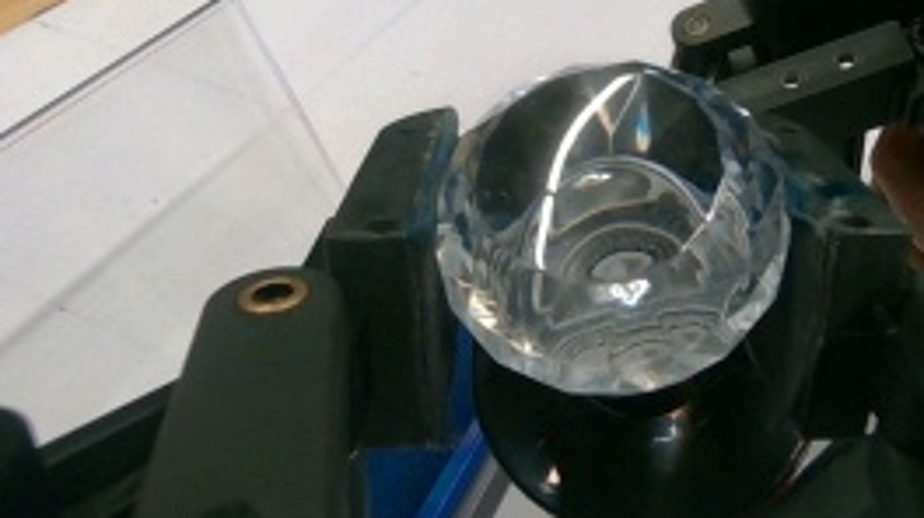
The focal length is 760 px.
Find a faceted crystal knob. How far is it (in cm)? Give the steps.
Pixel: (614, 190)
Edge pixels: (439, 229), (785, 229)
Apparent size = 785 − 439 = 346 px
Actual size ≈ 4.0 cm
Depth = focal length × actual size ÷ apparent size = 760 × 4.0 ÷ 346 = 8.8 cm
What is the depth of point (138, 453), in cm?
7.2
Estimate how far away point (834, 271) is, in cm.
8.0
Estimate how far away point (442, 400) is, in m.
0.089
